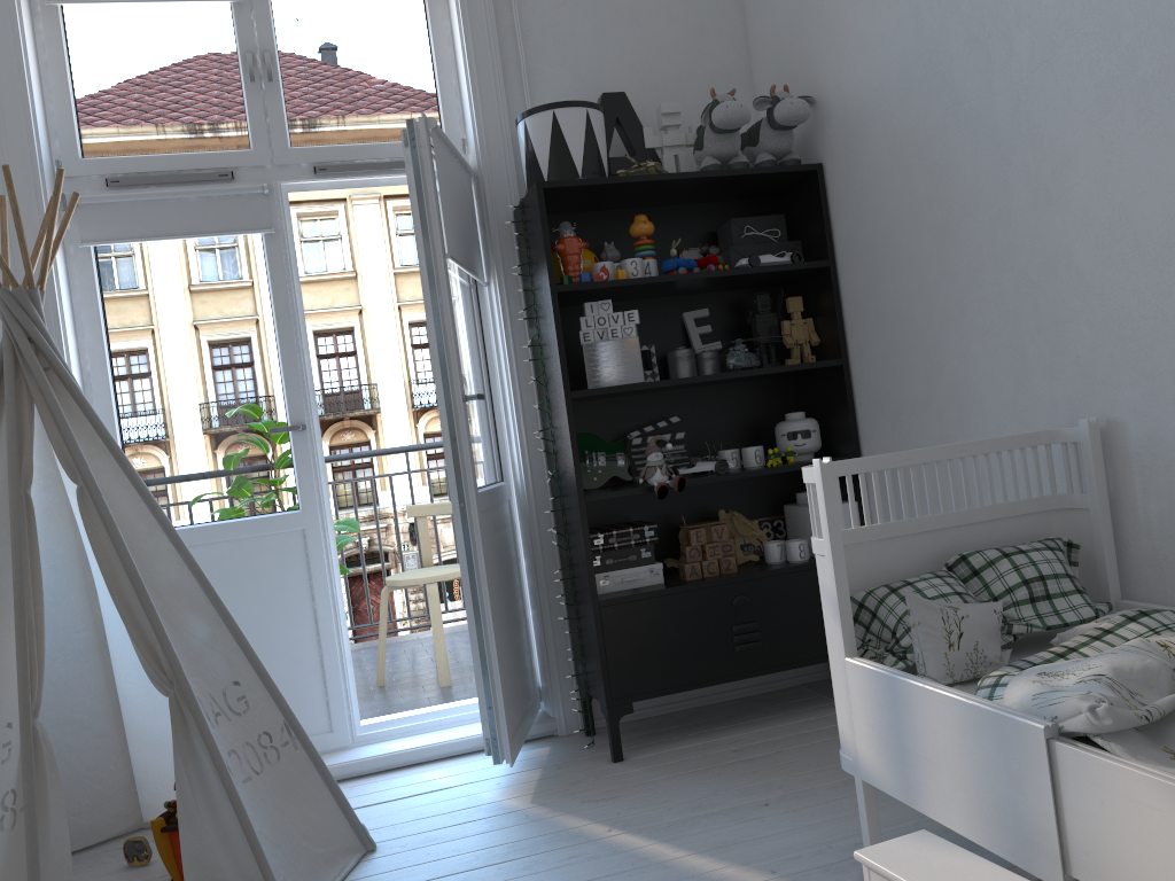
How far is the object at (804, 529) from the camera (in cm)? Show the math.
Edges: (785, 518), (862, 518)
Actual size ≈ 24.9 cm
Apparent size = 862 - 785 = 77 px
Focal length ≈ 1020 px
Distance from the camera = focal length · actual size / apparent size = 1020 · 24.9 / 77 = 329.8 cm
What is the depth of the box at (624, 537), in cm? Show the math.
Edges: (591, 542), (656, 531)
Actual size ≈ 20.5 cm
Apparent size = √((656 - 591)² + (542 - 531)²) = 66 px
Distance from the camera = focal length · actual size / apparent size = 1020 · 20.5 / 66 = 316.8 cm
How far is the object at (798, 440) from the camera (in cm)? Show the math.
Edges: (799, 411), (799, 463)
Actual size ≈ 16.6 cm
Apparent size = 463 - 411 = 52 px
Distance from the camera = focal length · actual size / apparent size = 1020 · 16.6 / 52 = 325.6 cm
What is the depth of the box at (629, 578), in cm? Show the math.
Edges: (596, 584), (663, 573)
Actual size ≈ 20.9 cm
Apparent size = √((663 - 596)² + (584 - 573)²) = 68 px
Distance from the camera = focal length · actual size / apparent size = 1020 · 20.9 / 68 = 313.5 cm
